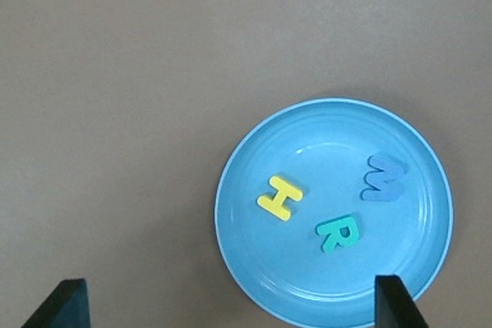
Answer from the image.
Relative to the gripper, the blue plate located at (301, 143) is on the right.
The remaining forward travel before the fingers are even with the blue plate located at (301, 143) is 0.262m.
